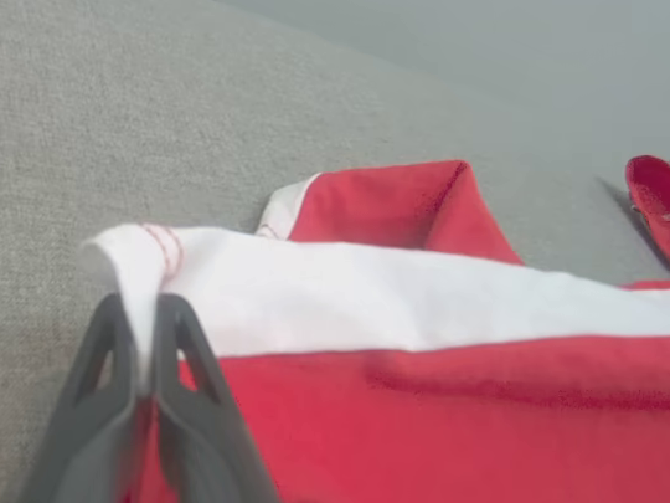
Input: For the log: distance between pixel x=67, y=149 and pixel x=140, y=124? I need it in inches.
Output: approx 1.4 in
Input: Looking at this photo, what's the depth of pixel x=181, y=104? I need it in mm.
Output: Looks like 237 mm.
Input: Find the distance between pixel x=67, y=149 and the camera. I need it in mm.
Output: It's 183 mm away.
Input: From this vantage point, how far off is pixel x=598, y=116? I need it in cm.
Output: Roughly 92.4 cm.
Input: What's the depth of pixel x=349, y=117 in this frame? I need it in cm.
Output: Maybe 31.8 cm.
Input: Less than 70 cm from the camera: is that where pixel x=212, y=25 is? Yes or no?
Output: Yes
